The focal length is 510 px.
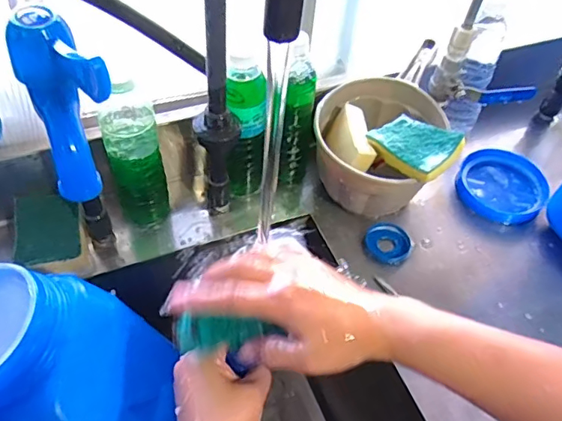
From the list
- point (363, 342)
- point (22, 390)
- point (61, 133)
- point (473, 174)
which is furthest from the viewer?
point (473, 174)

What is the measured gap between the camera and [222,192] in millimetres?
646

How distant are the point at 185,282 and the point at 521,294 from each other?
0.43 meters

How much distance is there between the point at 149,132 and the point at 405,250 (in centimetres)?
34.3

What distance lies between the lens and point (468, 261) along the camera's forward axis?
2.114 ft

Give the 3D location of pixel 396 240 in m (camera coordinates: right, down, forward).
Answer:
(0.147, 0.038, 0.650)

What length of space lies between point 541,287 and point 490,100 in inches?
9.52

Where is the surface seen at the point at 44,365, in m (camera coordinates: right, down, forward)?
(-0.197, 0.130, 0.426)

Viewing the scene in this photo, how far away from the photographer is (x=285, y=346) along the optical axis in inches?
14.12

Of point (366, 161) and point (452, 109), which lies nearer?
point (366, 161)

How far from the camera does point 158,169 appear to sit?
611 mm

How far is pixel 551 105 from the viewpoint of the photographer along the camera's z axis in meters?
0.81

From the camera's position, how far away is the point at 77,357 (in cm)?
44.8

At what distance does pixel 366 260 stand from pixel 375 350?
0.28 metres

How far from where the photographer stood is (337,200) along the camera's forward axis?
0.67 meters

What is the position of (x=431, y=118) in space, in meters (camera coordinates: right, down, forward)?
(0.199, -0.121, 0.675)

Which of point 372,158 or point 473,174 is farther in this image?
point 473,174

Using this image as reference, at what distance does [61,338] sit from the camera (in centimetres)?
44.3

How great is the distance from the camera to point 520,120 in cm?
82.9

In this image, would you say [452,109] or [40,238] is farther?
[452,109]

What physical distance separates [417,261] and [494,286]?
0.10m

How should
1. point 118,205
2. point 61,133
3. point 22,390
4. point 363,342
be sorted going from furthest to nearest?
point 118,205 → point 22,390 → point 363,342 → point 61,133
